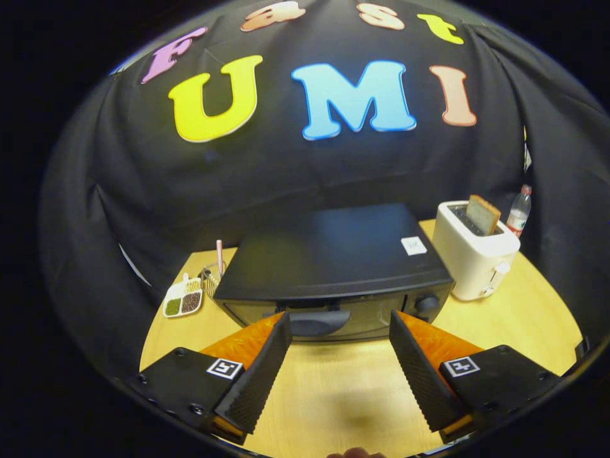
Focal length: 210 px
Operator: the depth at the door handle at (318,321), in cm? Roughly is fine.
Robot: ~19 cm
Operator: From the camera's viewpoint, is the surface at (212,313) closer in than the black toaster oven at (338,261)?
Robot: no
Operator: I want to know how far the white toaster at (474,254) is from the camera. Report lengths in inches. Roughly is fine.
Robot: ~10 in
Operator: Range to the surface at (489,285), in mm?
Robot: ~259 mm
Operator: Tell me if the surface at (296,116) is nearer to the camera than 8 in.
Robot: no
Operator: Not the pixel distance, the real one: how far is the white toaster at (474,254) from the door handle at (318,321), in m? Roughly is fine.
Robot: ~0.29 m
